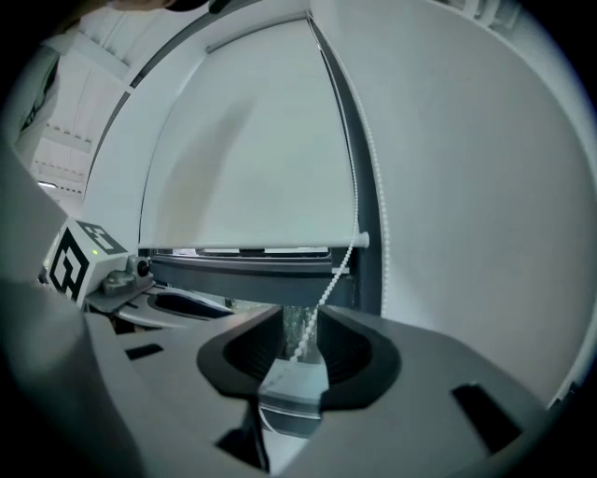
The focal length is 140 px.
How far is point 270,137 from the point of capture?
26.2cm

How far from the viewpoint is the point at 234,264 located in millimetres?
300

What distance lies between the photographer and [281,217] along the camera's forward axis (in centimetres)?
23.9

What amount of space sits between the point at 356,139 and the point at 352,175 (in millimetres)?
80

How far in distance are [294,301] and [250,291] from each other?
0.343 feet

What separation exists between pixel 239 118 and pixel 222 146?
0.304 ft

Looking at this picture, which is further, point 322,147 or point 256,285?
point 256,285

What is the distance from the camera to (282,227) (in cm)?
23.7

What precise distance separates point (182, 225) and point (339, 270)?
0.387 meters

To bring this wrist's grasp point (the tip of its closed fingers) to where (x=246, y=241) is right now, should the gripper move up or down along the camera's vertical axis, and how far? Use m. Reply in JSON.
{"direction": "up", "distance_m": 0.043}

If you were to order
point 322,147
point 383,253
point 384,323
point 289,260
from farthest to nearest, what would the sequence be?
1. point 289,260
2. point 322,147
3. point 383,253
4. point 384,323

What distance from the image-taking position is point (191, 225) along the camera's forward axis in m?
0.293

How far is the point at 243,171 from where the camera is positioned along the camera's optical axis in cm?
26.8

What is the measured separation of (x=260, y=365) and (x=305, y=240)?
0.177 metres

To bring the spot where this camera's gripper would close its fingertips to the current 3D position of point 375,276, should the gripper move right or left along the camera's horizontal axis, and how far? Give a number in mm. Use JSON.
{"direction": "right", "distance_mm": 128}

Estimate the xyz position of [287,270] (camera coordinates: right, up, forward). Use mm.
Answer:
(-22, -68, 273)

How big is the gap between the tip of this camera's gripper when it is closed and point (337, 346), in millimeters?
48

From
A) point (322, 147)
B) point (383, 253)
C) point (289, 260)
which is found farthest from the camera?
point (289, 260)

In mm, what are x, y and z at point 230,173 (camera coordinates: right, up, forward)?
(-148, 136, 276)

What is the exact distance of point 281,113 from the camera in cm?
26.4

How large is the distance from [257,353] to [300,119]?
369 mm

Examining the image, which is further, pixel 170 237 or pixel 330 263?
pixel 170 237

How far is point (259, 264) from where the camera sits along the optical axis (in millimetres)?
287

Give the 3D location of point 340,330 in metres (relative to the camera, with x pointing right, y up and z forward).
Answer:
(0.026, -0.058, 0.076)

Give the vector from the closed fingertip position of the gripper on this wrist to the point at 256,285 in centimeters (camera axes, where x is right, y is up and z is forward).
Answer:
(-8.9, -5.8, 19.4)

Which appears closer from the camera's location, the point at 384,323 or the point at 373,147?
the point at 384,323

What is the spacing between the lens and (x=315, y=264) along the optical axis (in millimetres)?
265
